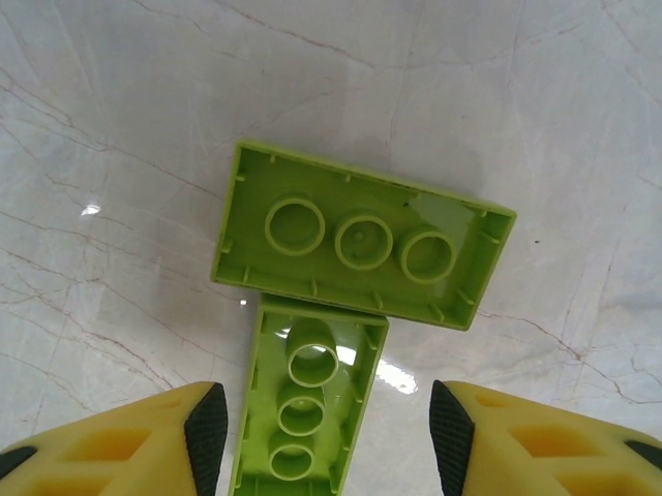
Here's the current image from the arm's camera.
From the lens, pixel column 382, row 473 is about 0.133 meters away.
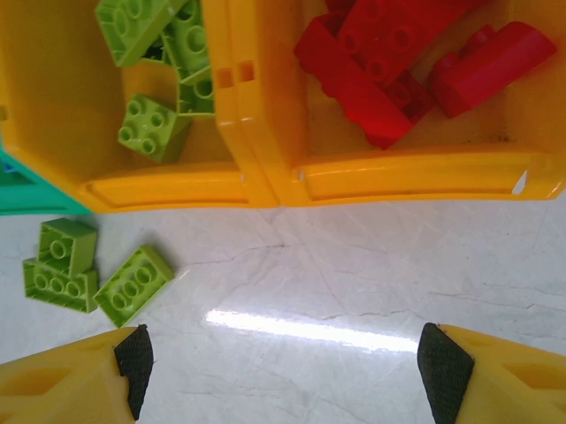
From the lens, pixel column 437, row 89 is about 0.150 meters away.
